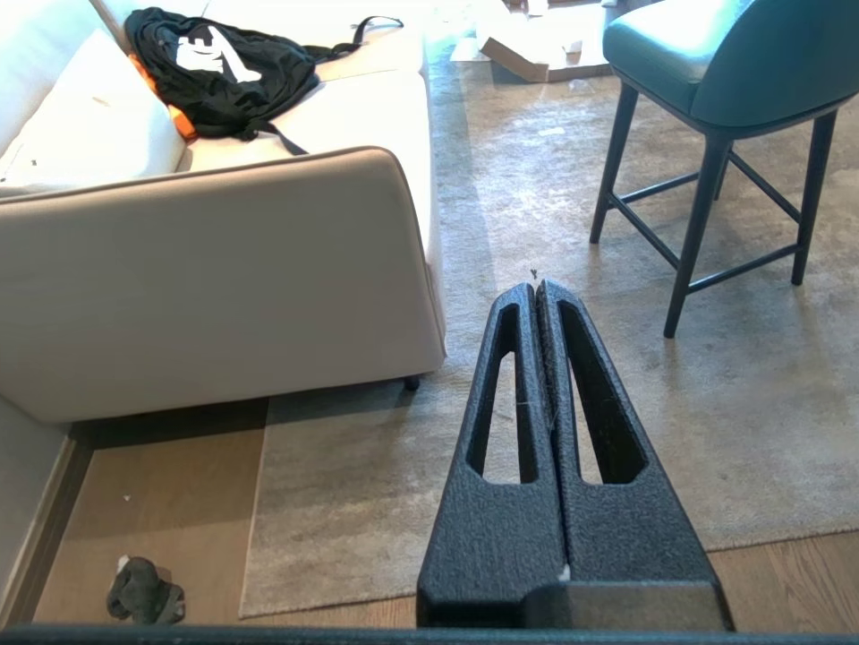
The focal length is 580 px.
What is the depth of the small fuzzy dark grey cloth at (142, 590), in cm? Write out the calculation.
Real span ≈ 12.9 cm
Endpoints: (112, 584), (184, 600)
Apparent span = √((184 − 112)² + (600 − 584)²) = 74 px
Depth = focal length × real span / apparent span = 580 × 12.9 / 74 = 101.1 cm
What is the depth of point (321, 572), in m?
1.09
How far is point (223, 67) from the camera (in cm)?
134.4
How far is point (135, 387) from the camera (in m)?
1.10
